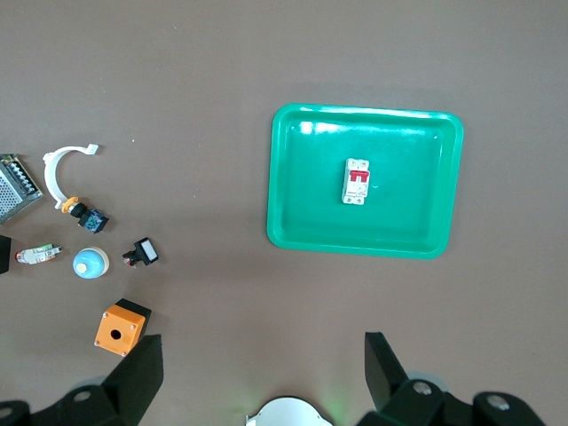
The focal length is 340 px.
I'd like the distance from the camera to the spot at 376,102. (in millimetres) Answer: Its depth is about 612 millimetres.
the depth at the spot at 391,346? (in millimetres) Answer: Depth: 689 millimetres.
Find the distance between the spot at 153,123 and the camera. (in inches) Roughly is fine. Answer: Estimated at 26 inches.
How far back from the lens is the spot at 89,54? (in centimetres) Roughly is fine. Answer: Depth: 63 centimetres.
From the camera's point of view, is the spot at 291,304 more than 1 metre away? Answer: no
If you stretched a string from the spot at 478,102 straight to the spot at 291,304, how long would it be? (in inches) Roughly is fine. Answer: I'd say 20 inches.
